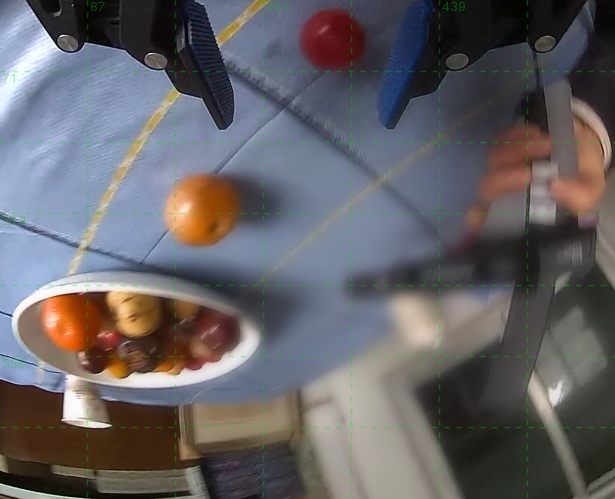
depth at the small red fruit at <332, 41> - 11.7 centimetres
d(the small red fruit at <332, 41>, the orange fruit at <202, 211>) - 11.0 centimetres
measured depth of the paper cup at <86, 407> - 32.8 centimetres
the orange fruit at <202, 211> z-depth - 16.5 centimetres
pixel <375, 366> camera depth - 144.8 centimetres
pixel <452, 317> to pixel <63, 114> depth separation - 111.7 centimetres
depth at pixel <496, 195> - 18.1 centimetres
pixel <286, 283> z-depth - 31.4 centimetres
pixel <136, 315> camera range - 19.3 centimetres
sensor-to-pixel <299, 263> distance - 29.2 centimetres
